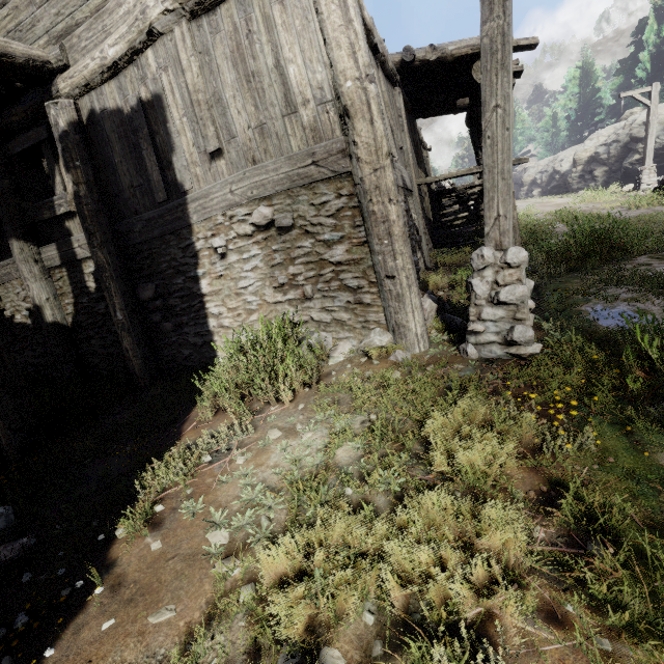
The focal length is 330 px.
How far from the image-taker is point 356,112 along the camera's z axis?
3.94 m

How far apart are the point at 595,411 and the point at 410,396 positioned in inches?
60.1

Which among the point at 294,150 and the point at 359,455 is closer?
the point at 359,455

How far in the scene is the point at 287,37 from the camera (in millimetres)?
4074

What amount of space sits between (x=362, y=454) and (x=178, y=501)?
1.59m

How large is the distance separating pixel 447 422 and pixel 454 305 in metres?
3.33

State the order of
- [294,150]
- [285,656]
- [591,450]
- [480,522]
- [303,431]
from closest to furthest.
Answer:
[285,656], [480,522], [591,450], [303,431], [294,150]

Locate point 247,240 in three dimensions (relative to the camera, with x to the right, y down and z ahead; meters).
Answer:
(-1.28, -1.39, 5.04)

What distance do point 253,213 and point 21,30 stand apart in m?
5.31

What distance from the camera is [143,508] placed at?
2.67 meters

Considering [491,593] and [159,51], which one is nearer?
[491,593]

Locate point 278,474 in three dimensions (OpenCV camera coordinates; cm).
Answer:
(-46, 122, 283)

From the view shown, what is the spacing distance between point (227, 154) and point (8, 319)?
703 centimetres

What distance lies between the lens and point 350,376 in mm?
4199

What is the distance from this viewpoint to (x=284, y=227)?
188 inches

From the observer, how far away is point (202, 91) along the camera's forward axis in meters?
4.53

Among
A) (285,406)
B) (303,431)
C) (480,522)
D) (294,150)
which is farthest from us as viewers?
(294,150)

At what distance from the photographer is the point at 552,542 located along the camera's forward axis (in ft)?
6.25

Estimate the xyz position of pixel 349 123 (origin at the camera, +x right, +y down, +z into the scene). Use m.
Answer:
(0.21, -2.52, 4.02)

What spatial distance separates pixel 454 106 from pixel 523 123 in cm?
5100

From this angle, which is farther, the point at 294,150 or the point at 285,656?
the point at 294,150

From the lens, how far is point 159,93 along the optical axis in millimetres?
4844

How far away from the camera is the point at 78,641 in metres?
1.91
